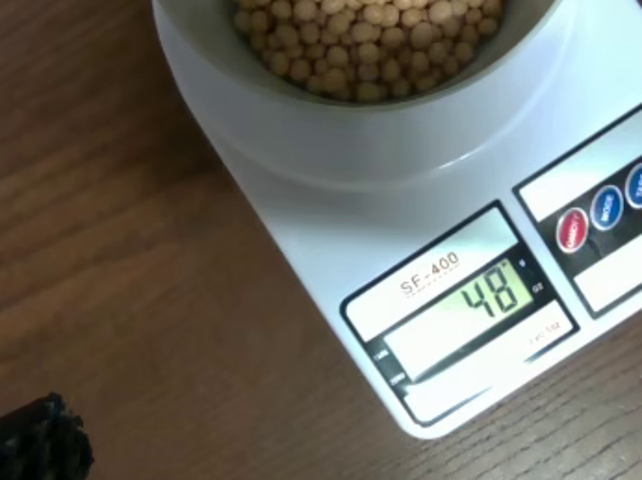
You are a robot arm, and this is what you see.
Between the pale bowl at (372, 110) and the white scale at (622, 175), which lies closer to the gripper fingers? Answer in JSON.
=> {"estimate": "pale bowl"}
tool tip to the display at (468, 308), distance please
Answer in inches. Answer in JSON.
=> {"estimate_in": 4.8}
